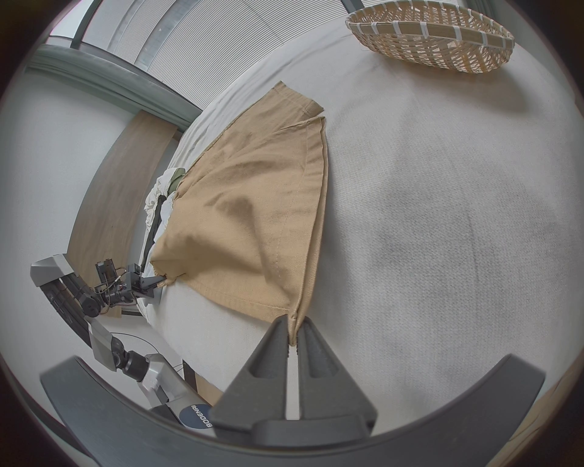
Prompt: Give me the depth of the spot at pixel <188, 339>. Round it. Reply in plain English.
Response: It's roughly 24 cm from the lens.

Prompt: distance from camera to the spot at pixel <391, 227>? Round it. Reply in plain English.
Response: Close to 11 cm.

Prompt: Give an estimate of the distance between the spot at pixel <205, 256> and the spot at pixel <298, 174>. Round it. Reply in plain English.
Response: Looks like 16 cm.

